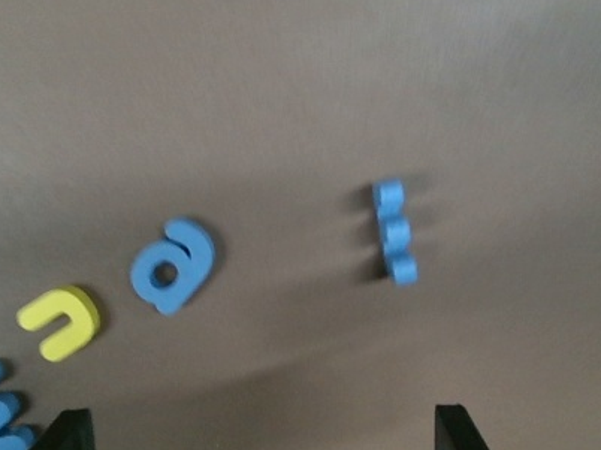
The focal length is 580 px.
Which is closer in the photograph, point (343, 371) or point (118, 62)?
point (118, 62)

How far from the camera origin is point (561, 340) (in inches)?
9.15

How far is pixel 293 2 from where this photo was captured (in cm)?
20.7

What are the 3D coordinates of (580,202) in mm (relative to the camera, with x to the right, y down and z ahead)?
(109, -9, 223)

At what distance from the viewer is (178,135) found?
0.700ft

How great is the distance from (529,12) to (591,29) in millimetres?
24

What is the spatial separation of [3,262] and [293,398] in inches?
4.86

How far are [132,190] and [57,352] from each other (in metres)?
0.07

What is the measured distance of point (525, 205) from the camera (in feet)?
0.73

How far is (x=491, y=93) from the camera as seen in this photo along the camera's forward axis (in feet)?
0.70

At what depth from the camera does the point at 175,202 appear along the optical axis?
21.8 centimetres

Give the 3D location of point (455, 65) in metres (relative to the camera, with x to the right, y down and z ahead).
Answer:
(0.057, -0.060, 0.212)

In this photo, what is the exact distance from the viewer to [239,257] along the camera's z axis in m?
0.22

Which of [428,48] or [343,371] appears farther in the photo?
[343,371]

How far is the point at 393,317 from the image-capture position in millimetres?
228

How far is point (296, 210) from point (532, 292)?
9.9cm

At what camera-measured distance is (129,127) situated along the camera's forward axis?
212 mm

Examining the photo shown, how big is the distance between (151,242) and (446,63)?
129 mm

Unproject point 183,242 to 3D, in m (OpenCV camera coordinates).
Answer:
(-0.043, 0.006, 0.213)

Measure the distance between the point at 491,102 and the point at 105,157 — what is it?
14.6cm
